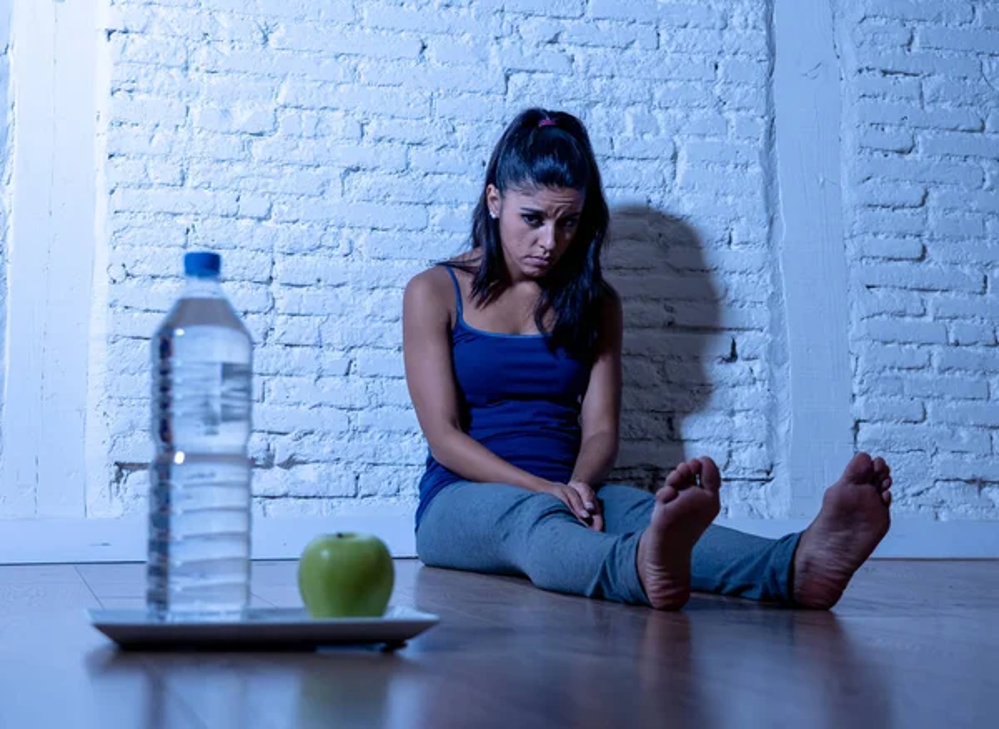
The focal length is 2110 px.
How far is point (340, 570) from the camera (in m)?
1.826
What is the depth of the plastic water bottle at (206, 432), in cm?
186.7
